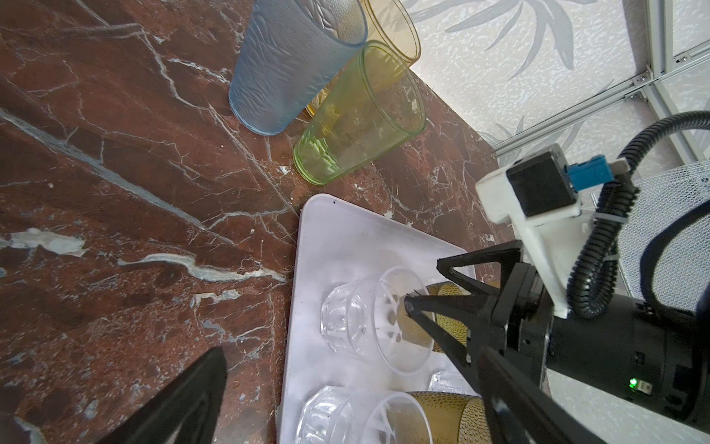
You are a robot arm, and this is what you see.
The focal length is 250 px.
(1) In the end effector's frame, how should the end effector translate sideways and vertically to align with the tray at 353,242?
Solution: Right by 0.001 m and down by 0.080 m
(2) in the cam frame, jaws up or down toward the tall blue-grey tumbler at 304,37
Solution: Up
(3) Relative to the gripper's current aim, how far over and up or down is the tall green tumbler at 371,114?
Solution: Right by 0.015 m and up by 0.069 m
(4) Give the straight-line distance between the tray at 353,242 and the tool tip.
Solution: 0.225 m
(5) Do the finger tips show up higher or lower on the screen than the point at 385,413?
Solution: Higher
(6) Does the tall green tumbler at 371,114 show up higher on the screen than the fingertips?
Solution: Yes
